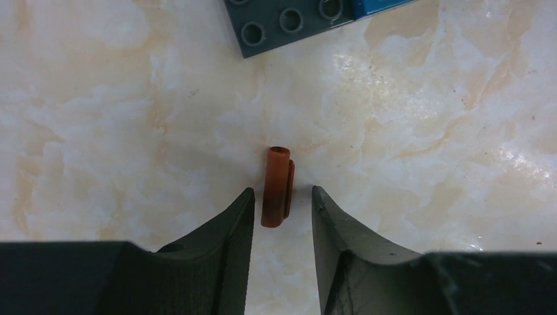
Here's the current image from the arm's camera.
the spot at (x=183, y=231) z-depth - 6 inches
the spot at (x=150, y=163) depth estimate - 6 inches
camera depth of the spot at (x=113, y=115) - 6 inches
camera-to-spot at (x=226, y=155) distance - 6 inches
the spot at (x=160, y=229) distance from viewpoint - 7 inches
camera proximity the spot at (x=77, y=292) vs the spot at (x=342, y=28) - the spot at (x=77, y=292)
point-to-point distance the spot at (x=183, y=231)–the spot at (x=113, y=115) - 3 inches
